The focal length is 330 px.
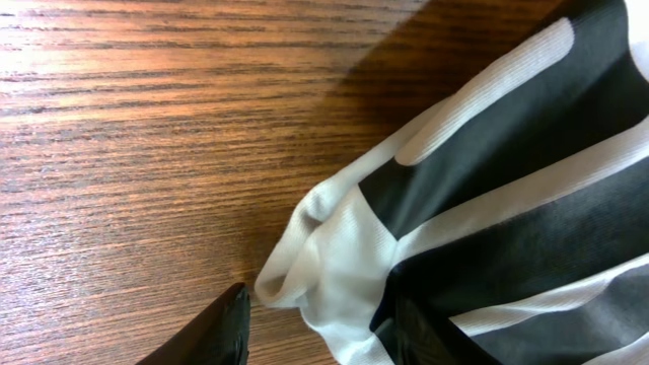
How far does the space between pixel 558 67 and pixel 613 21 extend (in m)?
0.01

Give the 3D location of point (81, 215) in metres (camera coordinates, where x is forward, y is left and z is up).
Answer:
(0.078, 0.058, -0.008)

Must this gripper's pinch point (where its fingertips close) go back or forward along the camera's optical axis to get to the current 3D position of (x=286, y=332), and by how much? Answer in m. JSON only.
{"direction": "forward", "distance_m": 0.018}

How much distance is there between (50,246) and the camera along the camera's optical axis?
3.11 inches

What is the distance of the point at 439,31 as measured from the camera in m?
0.09

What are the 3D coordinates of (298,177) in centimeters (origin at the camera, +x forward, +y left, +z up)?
(9.0, 0.7, 0.1)

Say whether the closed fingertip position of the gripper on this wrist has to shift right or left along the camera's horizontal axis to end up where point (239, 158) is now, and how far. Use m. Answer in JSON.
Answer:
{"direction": "left", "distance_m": 0.021}

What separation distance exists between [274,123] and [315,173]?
1.8 cm

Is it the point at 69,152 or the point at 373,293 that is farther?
the point at 373,293

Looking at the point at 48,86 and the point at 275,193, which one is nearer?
the point at 48,86

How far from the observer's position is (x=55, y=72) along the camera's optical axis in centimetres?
6.5

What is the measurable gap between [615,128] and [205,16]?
10.3 cm

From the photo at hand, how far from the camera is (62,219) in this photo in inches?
3.04

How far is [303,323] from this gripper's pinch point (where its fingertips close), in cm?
2.5

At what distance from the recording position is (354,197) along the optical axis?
0.09m

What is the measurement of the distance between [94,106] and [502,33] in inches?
4.08

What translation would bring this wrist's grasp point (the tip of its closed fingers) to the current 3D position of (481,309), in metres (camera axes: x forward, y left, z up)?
(0.004, -0.048, -0.005)

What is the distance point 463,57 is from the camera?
90mm

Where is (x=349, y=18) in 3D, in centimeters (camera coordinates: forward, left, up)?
(7.7, -0.6, 3.9)

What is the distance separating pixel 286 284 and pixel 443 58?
0.08 metres

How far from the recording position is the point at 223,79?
0.246 ft

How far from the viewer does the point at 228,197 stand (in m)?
0.09

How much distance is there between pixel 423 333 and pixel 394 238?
0.03m

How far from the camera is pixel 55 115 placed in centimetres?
6.8
